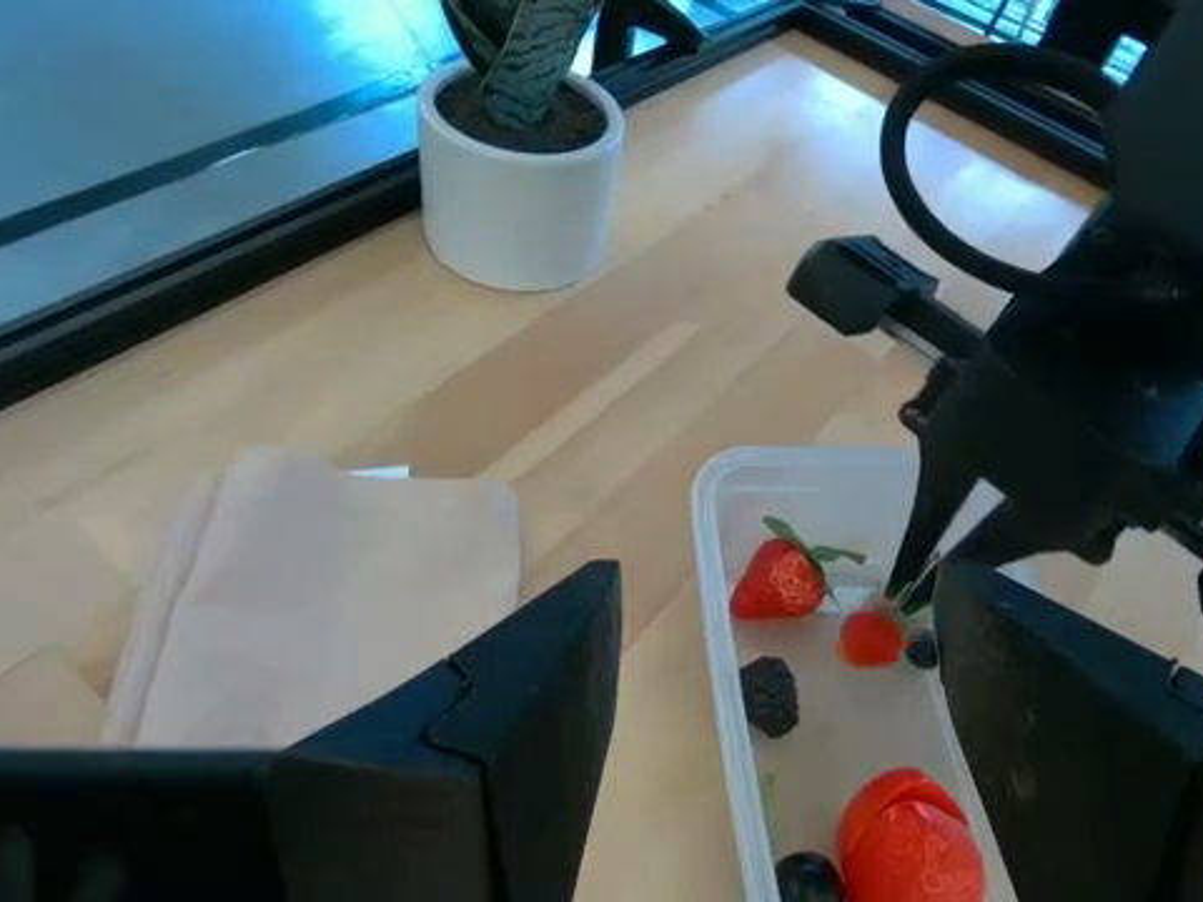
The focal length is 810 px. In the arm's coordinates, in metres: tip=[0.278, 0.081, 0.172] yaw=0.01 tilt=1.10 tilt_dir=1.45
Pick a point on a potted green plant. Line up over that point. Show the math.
Potted green plant: at (525, 151)
Spot straight below the gripper: below the image
Gap right in the image ≈ -0.060 m
Gap up in the image ≈ 0.296 m
Image right, in the arm's axes = (cos(yaw), sin(yaw)) = (cos(0.01), sin(0.01)) = (1.000, 0.010)
Image up, in the arm's axes = (-sin(yaw), cos(yaw)) = (-0.010, 1.000)
Move = gap right × image right + gap up × image up = -0.060 × (1.000, 0.010) + 0.296 × (-0.010, 1.000) = (-0.063, 0.295) m
Goal = tip + move = (0.278, 0.081) + (-0.063, 0.295) = (0.215, 0.376) m
Length of the move = √((-0.063)² + 0.295²) = 0.302 m
Already lined up (within 0.02 m)? 0.302 ≥ 0.02, so no
